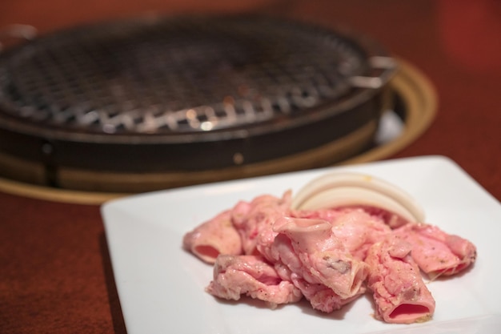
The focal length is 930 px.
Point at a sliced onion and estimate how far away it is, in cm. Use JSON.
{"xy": [356, 195], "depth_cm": 50.9}
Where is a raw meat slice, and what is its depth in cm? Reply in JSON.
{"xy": [318, 255], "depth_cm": 45.4}
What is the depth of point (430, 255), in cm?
48.1
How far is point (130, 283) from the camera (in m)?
0.479
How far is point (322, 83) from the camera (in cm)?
69.0
